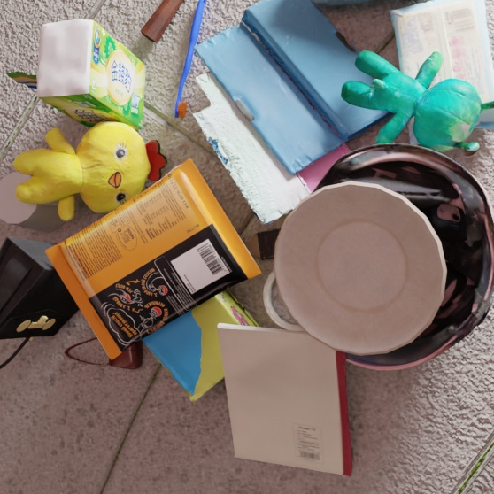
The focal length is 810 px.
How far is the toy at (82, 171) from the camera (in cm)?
112.1
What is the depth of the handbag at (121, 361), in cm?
114.2
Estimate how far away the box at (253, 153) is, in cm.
105.1
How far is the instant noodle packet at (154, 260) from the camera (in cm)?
99.6
